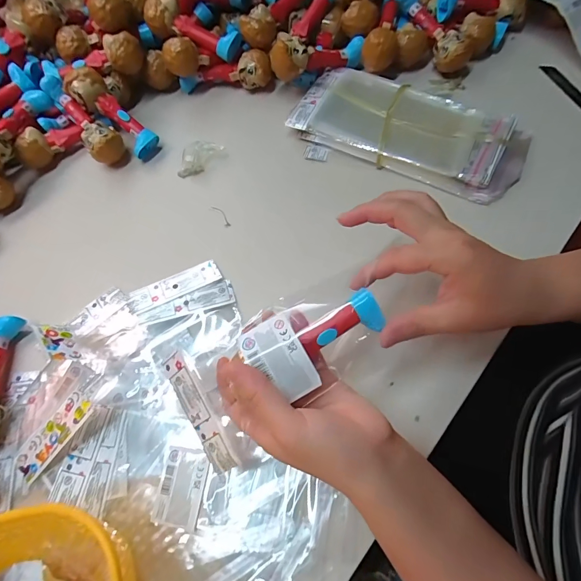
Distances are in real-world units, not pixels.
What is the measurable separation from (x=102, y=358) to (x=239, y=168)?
27.5 centimetres

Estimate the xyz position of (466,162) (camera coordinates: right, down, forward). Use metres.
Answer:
(0.198, -0.143, 0.398)

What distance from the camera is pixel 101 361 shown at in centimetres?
34.8

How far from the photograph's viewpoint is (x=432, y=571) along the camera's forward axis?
0.688 feet

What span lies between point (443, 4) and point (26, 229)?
616 mm

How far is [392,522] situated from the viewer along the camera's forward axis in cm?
21.6

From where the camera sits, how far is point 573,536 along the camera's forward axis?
0.29 meters

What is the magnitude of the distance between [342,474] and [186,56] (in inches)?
19.51

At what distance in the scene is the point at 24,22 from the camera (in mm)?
447

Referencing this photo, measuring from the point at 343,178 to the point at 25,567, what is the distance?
474 mm

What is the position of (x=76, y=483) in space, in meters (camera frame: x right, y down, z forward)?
(-0.186, 0.168, 0.308)

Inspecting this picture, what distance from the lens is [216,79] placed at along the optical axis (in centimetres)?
49.1

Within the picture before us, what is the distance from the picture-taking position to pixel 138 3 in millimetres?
457

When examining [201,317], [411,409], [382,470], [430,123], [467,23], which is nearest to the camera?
[382,470]

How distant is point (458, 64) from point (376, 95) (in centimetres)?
11.5

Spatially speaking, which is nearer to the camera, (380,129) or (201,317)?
(201,317)

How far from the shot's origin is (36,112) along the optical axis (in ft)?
1.49

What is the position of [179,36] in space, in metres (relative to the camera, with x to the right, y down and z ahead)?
(-0.144, -0.328, 0.457)

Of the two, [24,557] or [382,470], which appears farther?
[24,557]

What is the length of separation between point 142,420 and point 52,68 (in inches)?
17.94

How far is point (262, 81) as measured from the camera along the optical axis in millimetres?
468

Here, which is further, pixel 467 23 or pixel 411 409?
pixel 467 23

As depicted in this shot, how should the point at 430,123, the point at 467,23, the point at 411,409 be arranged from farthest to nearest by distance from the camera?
the point at 467,23 → the point at 430,123 → the point at 411,409
